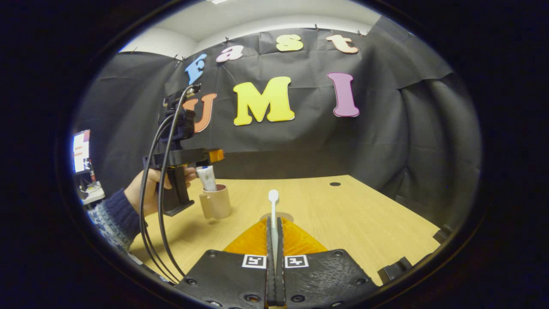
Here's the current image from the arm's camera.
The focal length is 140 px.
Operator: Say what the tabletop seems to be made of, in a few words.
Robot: Light-coloured wood or wood laminate
Operator: Range to the cup at (215, 204) in centimetres?
Robot: Maybe 34.7 cm.
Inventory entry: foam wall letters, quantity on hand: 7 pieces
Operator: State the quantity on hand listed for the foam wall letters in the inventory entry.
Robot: The inventory entry lists 7 pieces on hand.
Operator: distance from the spot at (267, 177) to the spot at (316, 183) in centimetres?
Robot: The distance is about 29.3 cm.
Operator: The spot at (267, 177) closer than the spot at (316, 183)? Write 1 for yes and 0 for no.
Robot: 0
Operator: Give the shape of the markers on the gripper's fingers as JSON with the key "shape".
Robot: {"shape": "square"}
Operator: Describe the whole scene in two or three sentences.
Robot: A fisheye view shows a light wooden table in front of a black backdrop with colourful letters spelling "Fast UMI". A gripper at the bottom holds a slim, pale object upright, and on the left a hand holds a dark device near a cup with a white item in it.
